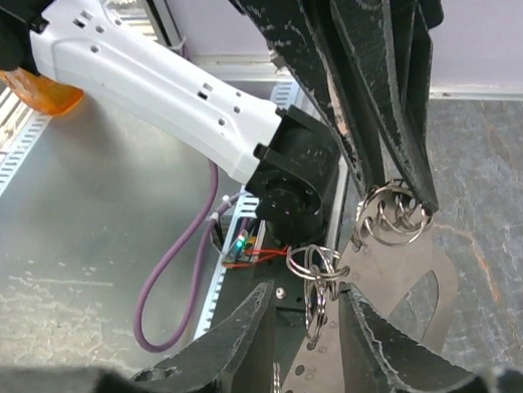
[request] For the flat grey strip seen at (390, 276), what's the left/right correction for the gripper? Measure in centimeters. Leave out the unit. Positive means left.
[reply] -3.3
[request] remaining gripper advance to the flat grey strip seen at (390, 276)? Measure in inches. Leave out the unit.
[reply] 0.6
